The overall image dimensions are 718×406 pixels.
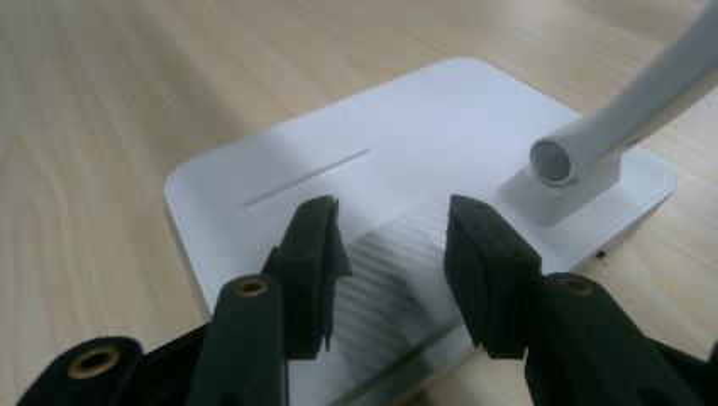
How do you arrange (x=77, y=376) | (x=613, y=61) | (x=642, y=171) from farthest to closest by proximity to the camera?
(x=613, y=61), (x=642, y=171), (x=77, y=376)

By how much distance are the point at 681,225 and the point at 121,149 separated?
0.251 metres

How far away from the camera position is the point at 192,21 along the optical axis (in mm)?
266

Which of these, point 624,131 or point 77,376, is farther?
point 624,131

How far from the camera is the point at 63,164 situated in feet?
0.571

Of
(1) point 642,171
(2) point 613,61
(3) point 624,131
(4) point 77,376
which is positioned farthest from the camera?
(2) point 613,61

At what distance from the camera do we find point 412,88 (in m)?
0.184

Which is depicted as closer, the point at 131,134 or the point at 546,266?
the point at 546,266

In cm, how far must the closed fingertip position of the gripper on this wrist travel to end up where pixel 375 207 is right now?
2.2

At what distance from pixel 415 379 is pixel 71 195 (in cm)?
16.4

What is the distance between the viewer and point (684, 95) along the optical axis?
0.078 meters

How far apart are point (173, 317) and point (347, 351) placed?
68mm

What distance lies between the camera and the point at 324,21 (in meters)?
0.262

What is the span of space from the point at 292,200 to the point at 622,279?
0.123 m

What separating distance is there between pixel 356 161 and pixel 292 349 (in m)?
0.092

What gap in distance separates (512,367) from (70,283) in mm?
156

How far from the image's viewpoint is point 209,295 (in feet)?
0.366

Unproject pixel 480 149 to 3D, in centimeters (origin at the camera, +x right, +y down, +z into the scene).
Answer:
(5.0, -2.2, 15.2)

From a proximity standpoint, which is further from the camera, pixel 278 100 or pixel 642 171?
pixel 278 100

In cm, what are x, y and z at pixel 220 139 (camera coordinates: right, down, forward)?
(-6.9, -3.2, 18.3)

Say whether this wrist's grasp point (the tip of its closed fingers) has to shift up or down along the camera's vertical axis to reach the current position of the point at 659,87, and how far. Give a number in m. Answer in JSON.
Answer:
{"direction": "up", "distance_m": 0.032}

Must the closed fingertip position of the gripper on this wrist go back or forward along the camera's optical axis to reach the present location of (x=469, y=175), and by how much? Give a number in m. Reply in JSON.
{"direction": "forward", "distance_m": 0.030}

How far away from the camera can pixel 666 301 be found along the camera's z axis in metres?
0.125

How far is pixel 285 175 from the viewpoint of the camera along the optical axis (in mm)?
147

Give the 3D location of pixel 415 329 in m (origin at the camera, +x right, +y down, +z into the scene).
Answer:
(0.016, 0.034, 0.100)

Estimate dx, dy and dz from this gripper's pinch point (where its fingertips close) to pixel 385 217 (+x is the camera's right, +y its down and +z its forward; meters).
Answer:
(0.001, -0.001, 0.018)

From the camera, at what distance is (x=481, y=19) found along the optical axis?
0.854 ft
